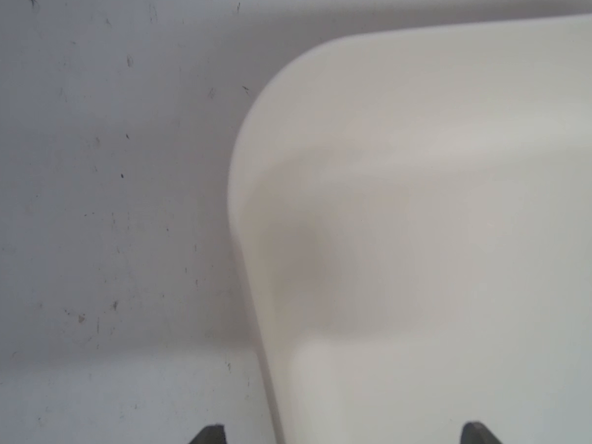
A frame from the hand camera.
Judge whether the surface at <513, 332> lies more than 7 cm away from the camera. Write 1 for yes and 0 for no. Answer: 1
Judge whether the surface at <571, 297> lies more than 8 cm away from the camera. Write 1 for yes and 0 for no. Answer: 1
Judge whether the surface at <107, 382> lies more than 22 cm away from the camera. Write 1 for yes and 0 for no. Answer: 0
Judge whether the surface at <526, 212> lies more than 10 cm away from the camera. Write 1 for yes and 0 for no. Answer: 1
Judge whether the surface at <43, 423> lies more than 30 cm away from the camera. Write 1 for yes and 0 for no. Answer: 0
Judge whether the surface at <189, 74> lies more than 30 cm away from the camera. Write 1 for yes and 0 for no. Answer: 0
